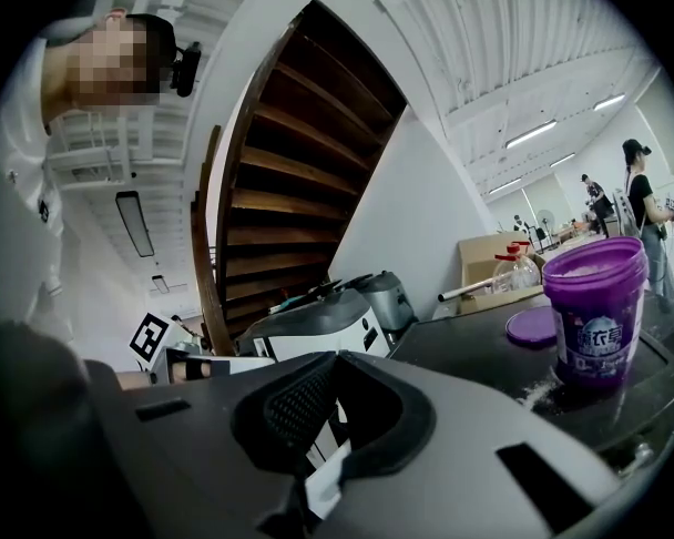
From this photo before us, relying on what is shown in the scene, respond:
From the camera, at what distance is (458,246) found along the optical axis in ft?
4.00

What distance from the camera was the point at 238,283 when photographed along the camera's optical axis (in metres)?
1.42

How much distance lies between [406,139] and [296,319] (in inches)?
69.93

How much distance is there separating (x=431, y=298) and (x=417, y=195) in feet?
3.10

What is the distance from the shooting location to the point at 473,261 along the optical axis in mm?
1031

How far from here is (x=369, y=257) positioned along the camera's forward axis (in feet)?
5.64

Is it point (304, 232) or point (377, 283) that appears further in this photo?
point (304, 232)

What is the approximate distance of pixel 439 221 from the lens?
1.27 meters

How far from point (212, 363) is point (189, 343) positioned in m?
0.05

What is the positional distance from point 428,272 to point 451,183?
80.4 cm

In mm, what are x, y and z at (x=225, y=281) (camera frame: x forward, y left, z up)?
(1186, 883, -92)

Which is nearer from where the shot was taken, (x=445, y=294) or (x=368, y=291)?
(x=445, y=294)

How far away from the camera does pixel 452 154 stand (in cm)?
139.3

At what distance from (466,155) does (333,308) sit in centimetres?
373.5

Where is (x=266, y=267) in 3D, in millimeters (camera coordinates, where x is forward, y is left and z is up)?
(1438, 632, 15)

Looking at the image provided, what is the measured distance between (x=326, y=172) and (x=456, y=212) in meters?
1.15

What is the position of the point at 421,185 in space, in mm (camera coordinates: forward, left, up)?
(1303, -751, 744)

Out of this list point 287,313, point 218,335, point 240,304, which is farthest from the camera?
point 240,304

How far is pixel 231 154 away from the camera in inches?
29.69

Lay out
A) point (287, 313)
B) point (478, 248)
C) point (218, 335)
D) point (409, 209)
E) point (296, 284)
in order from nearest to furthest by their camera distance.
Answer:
point (287, 313)
point (478, 248)
point (218, 335)
point (409, 209)
point (296, 284)

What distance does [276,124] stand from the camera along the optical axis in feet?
2.51

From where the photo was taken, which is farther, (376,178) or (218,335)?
(376,178)

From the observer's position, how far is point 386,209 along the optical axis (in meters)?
1.53
